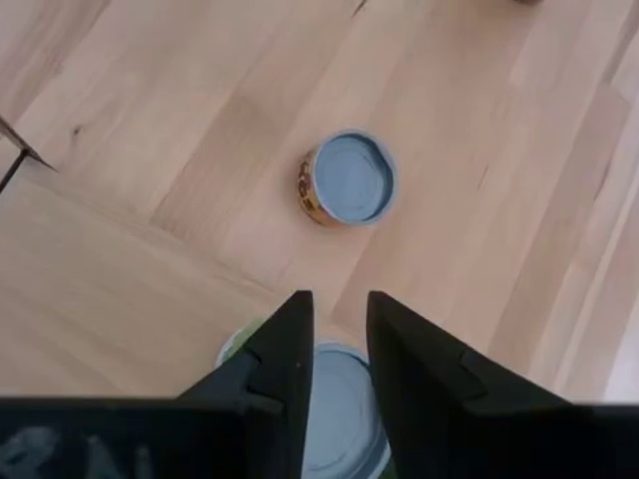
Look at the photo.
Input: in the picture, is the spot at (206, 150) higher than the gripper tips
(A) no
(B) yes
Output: (B)
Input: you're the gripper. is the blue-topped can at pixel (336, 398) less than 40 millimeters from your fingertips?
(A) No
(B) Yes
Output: (A)
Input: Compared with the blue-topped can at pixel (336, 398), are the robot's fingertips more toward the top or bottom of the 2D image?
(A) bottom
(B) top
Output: (B)
